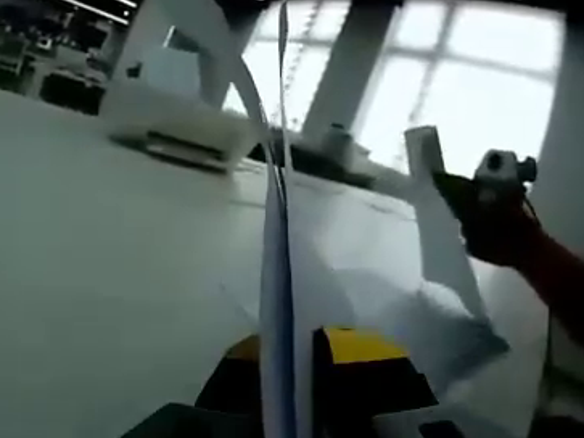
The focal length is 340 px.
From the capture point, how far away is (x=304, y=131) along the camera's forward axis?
3.591 m

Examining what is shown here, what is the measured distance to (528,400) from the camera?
0.819 feet

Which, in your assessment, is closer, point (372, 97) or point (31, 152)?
point (31, 152)

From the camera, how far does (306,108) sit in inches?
141.32

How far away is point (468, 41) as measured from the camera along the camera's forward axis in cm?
239.2

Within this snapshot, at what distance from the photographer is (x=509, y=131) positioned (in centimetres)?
215.0

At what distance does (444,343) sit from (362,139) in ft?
9.541

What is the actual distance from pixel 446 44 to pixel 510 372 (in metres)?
3.054

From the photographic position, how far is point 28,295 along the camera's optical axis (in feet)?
0.586

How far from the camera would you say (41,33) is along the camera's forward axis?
393.0 cm

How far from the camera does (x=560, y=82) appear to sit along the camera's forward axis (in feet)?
6.022

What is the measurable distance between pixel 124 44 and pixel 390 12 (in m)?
4.159

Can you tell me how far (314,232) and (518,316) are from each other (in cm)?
43.6

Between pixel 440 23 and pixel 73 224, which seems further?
pixel 440 23

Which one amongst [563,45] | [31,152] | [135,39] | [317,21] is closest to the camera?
[31,152]

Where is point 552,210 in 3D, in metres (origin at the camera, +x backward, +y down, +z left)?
(-1.891, 0.011, -1.837)

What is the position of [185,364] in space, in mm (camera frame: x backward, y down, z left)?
(-204, 98, 70)

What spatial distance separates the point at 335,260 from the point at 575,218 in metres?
2.251

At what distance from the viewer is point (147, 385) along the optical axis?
0.171 m

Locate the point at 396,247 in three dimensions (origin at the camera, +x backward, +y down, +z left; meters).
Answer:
(-0.786, 0.071, -0.248)

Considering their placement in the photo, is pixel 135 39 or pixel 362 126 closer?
pixel 362 126

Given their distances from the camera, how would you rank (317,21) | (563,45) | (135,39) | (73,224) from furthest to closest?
(135,39) > (317,21) > (563,45) > (73,224)

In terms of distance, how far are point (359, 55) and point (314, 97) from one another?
2.234 feet
